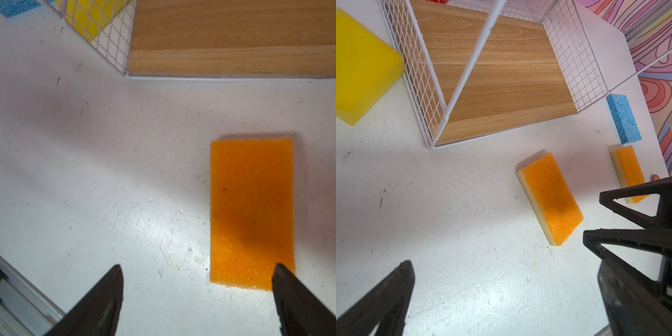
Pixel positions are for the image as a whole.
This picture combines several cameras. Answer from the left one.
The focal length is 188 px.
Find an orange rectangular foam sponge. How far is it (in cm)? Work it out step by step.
Pixel: (252, 212)
Endpoints: (210, 214), (293, 214)
Apparent span = 293 - 210 = 83 px
True span ≈ 6.7 cm
Depth = focal length · true span / apparent span = 188 · 6.7 / 83 = 15.2 cm
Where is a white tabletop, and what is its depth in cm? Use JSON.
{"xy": [82, 174], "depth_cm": 22.5}
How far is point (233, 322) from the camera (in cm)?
17.5
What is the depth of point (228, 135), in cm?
18.4
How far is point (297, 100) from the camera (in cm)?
16.9
